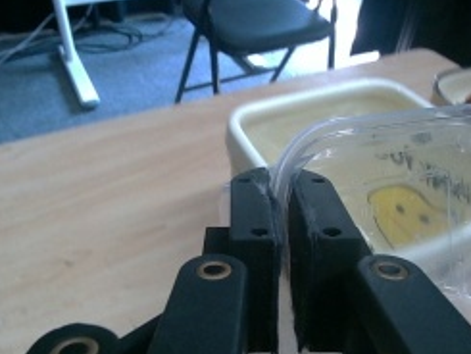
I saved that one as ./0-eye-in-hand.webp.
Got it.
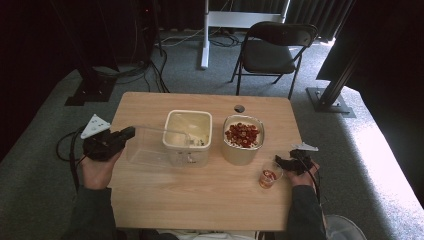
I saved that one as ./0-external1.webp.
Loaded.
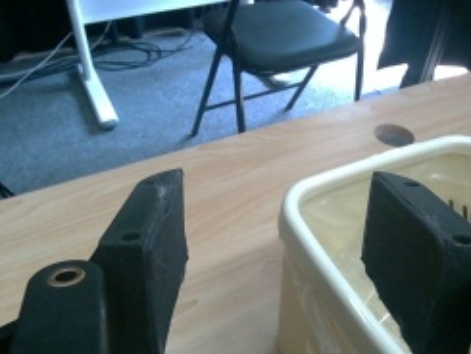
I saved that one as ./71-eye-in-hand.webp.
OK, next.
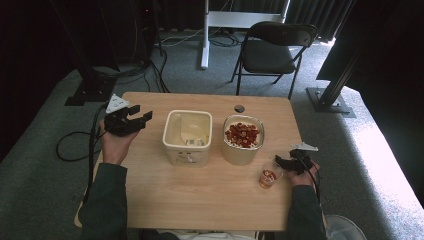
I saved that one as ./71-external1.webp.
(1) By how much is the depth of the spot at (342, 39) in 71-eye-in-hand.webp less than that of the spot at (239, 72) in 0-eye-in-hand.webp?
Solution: 2.0 ft
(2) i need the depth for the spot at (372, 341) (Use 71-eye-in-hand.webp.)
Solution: 0.5 ft
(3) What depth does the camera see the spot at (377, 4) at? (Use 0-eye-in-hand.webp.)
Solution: 5.2 ft
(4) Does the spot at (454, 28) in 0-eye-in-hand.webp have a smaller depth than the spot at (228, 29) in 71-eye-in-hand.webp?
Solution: no
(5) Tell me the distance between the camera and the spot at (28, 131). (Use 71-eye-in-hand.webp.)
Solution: 5.1 ft
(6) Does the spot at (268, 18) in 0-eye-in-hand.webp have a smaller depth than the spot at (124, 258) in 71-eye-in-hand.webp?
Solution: no
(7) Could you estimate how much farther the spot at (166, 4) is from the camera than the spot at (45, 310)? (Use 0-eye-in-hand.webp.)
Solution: 6.2 ft
